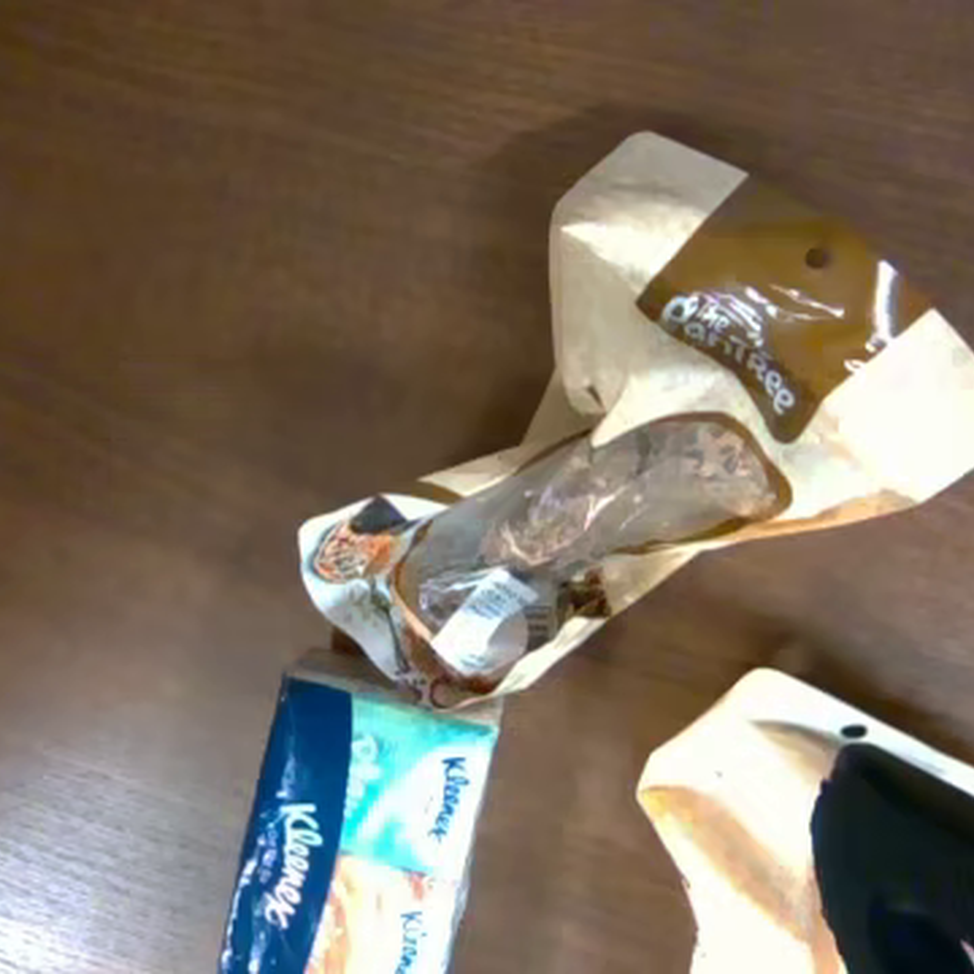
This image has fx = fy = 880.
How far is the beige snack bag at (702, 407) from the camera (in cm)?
27.7
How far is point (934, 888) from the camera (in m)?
0.076
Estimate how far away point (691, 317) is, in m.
0.279
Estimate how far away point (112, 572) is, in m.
0.361
